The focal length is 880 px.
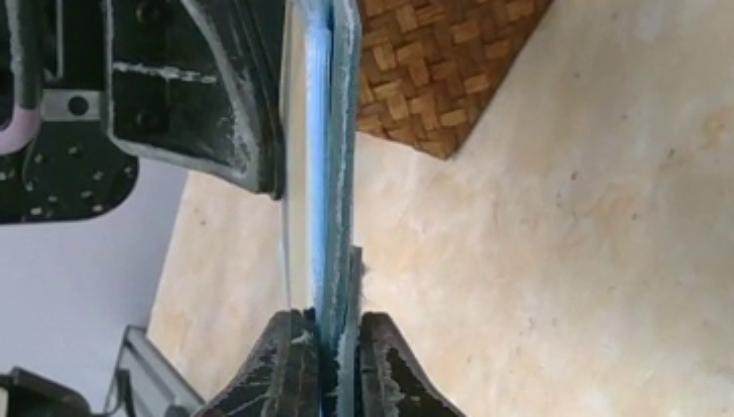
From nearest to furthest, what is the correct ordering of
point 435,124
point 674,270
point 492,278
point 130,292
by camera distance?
point 674,270, point 492,278, point 435,124, point 130,292

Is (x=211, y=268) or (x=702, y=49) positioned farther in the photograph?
(x=211, y=268)

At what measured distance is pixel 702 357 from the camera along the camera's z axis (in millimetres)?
256

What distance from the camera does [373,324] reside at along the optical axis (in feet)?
0.427

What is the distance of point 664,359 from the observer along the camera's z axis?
269 millimetres

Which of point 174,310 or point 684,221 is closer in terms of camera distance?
point 684,221

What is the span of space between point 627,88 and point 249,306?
34.0cm

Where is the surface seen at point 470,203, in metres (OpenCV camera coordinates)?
(0.045, -0.002, 0.383)

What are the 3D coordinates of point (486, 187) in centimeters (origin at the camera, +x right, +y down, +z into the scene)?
(5.1, -0.9, 37.6)

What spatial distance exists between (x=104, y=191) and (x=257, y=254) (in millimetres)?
236

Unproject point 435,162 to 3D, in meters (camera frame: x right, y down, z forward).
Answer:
(0.033, -0.022, 0.416)

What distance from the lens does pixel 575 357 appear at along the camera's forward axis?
30.4 centimetres

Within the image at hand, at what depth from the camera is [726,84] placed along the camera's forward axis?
273mm

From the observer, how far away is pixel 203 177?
29.62 inches

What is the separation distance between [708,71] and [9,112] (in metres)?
0.258

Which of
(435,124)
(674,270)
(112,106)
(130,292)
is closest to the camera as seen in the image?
(112,106)

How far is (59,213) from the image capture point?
362mm

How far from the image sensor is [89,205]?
0.363m

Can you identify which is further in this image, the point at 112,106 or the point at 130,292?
the point at 130,292

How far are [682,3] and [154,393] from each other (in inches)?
21.78

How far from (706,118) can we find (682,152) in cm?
1.3

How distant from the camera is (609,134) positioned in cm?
31.5

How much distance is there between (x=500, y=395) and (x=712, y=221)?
111 millimetres
